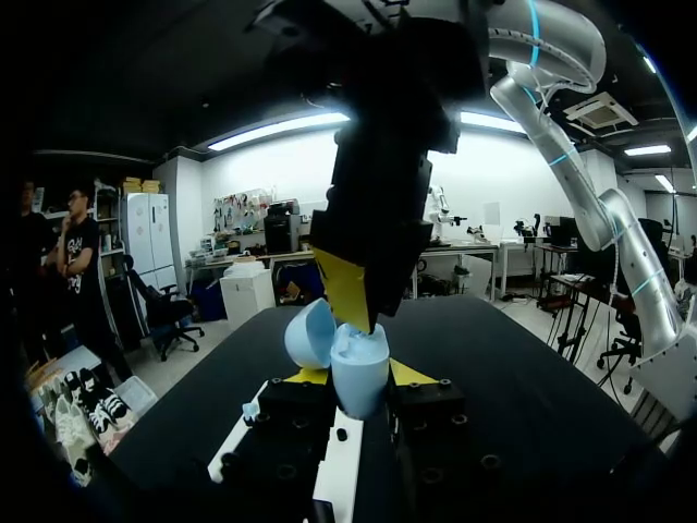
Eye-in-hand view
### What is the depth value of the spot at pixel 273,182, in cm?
298.2 centimeters

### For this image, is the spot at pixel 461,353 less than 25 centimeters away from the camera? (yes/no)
no

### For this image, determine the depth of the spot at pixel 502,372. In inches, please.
11.6 inches

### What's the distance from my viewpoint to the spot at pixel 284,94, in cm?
225.2 centimeters

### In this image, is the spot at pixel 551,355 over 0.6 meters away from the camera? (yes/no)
no

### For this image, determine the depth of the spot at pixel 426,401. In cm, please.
7.1 centimeters

